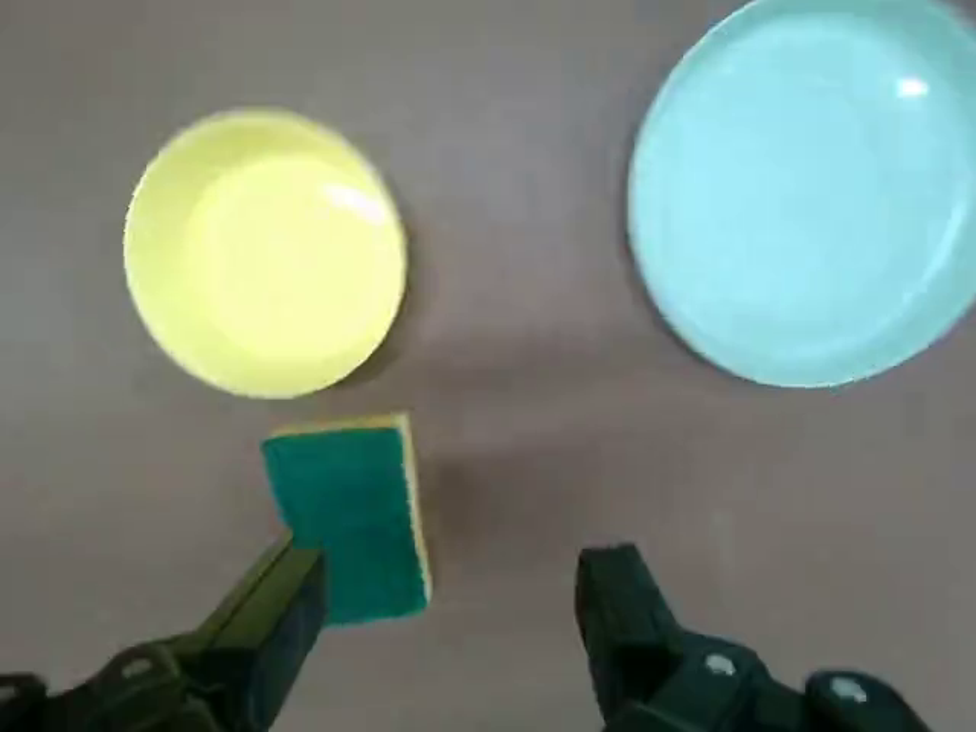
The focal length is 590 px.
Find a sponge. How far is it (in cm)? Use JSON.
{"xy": [343, 476], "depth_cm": 28.1}
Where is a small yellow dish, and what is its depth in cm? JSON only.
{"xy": [266, 243], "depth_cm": 28.6}
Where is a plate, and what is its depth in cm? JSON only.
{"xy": [801, 191], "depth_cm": 29.0}
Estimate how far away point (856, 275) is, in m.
0.297
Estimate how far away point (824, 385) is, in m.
0.293
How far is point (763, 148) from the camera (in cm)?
28.7
